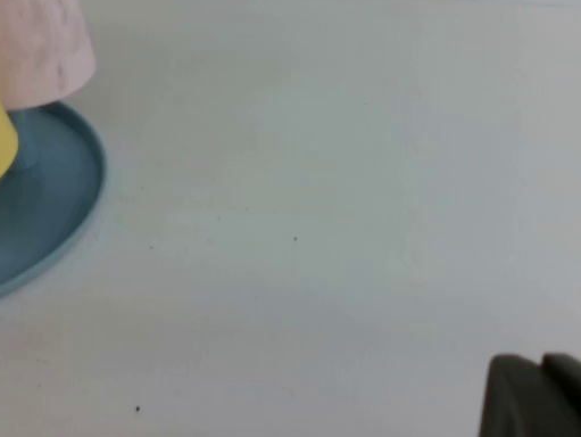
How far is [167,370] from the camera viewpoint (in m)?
0.284

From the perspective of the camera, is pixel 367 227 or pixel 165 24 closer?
pixel 367 227

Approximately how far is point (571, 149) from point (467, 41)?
0.443 feet

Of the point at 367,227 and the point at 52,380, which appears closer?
the point at 52,380

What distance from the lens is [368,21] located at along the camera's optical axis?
53.7 centimetres

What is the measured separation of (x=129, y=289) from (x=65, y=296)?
0.028 metres

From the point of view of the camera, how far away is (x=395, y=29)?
0.529m

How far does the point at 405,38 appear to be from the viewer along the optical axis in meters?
0.520

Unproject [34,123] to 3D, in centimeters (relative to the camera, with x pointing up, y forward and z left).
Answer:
(5.5, 39.2, 14.7)

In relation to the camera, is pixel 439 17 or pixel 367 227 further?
pixel 439 17

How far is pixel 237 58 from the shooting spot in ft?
1.567

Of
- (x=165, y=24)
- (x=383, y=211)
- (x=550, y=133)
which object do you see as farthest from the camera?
(x=165, y=24)

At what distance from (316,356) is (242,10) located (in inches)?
12.77

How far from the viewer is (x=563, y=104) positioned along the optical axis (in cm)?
46.9

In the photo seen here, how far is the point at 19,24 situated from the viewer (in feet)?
0.948

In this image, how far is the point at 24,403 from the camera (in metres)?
0.267

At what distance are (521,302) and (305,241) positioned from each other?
0.348 ft

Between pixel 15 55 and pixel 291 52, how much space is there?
233mm

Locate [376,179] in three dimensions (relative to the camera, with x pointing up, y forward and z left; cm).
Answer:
(2.2, 39.2, -4.9)

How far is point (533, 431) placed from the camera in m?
0.091

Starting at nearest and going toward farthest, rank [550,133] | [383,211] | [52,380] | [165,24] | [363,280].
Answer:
[52,380], [363,280], [383,211], [550,133], [165,24]

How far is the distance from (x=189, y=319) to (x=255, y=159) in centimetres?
12.2

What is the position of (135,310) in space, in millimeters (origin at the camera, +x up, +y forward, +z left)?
(-41, 306, 69)
